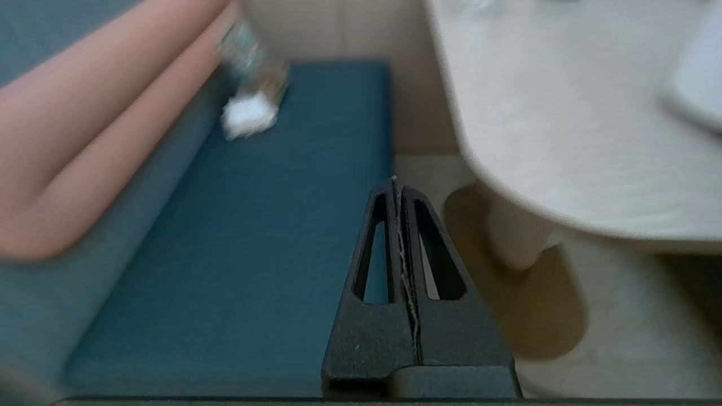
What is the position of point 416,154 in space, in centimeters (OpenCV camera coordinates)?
(25.8, -25.3, 178.8)

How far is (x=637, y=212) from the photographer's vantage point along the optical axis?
366mm

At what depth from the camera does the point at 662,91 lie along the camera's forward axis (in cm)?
54.5

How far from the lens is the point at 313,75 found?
136.3 centimetres

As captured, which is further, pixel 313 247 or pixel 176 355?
pixel 313 247

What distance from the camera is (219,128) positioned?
3.642 ft

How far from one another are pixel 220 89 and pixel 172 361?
2.807 ft

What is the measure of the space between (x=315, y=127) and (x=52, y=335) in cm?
76.9

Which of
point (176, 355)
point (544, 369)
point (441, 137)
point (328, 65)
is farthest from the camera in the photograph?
point (441, 137)

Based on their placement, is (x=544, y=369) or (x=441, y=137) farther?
(x=441, y=137)

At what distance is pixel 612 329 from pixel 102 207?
1368 millimetres

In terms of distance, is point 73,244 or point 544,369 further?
point 544,369

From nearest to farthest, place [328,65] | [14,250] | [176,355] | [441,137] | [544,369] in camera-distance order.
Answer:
[14,250] < [176,355] < [544,369] < [328,65] < [441,137]

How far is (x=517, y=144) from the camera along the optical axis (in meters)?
0.459

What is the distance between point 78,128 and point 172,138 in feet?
1.117

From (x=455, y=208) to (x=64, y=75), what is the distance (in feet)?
4.178

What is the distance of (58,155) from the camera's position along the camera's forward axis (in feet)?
1.795

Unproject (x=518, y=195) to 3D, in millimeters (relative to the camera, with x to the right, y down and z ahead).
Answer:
(164, -12, 388)

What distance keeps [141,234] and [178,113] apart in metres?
0.290

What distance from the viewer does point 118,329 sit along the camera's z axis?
25.01 inches

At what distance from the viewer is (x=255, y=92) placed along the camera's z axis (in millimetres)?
1158

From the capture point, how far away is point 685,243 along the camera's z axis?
34.6cm

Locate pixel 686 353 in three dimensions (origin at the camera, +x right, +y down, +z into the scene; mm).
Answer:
(941, 431, 1053)
